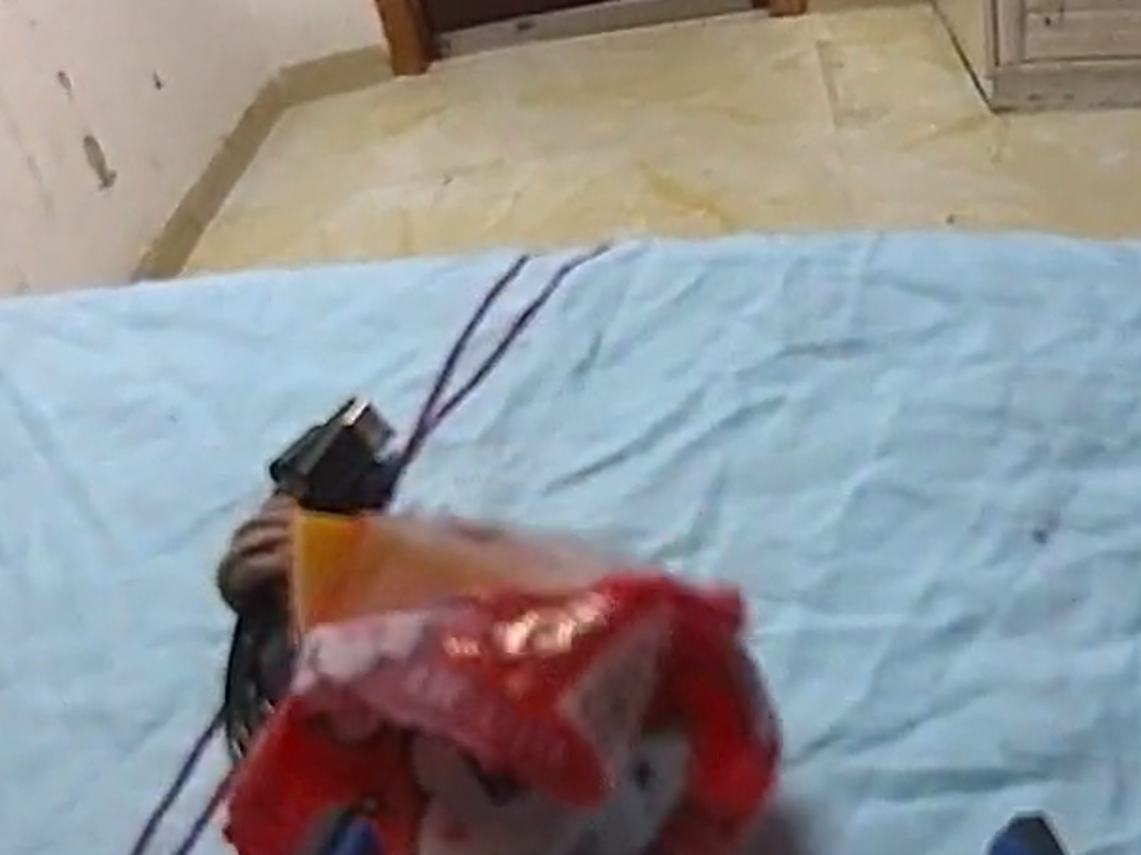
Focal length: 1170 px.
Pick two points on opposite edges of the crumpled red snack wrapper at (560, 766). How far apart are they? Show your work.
Physical size ≈ 6.0 cm
Opposite edges: (257, 723), (770, 796)
Size in pixels = √((770 - 257)² + (796 - 723)²) = 518 px
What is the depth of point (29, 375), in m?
0.267
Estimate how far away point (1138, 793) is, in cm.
14.5
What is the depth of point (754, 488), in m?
0.196
